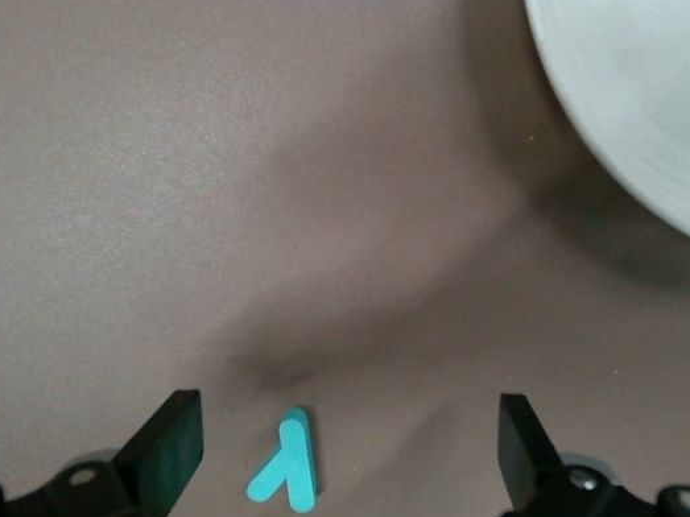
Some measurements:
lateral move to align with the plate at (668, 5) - 10.0 centimeters to the right
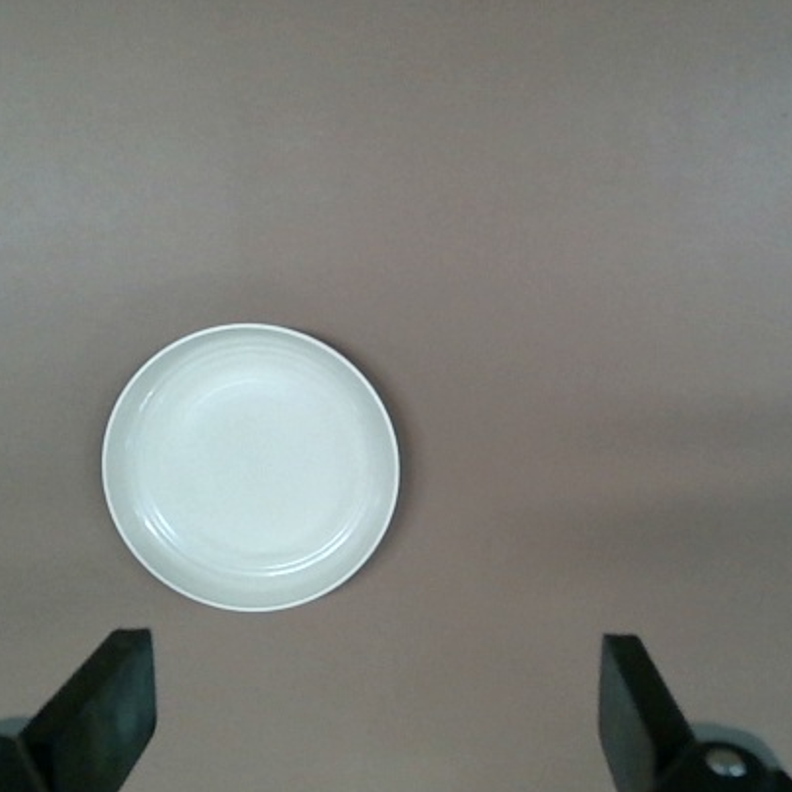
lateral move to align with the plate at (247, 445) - 11.5 centimeters to the left
